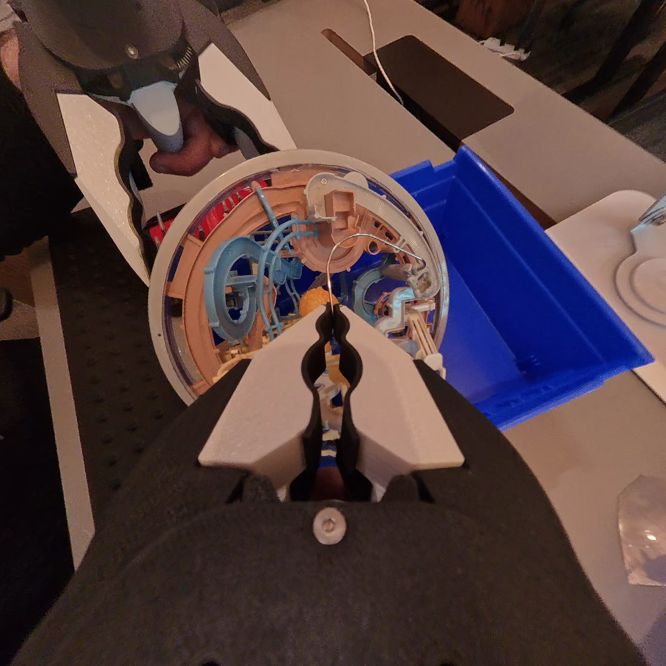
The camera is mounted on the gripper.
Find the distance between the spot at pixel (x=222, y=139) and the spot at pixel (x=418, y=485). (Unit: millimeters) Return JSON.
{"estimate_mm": 259}
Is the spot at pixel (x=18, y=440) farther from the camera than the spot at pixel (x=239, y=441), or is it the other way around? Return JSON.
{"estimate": "spot at pixel (x=18, y=440)"}
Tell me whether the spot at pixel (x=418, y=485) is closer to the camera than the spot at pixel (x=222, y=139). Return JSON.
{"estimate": true}
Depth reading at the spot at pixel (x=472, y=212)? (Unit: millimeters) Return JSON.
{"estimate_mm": 258}
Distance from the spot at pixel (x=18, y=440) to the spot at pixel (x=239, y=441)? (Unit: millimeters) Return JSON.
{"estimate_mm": 360}
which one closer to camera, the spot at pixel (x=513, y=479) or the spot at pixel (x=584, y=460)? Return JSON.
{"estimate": "spot at pixel (x=513, y=479)"}
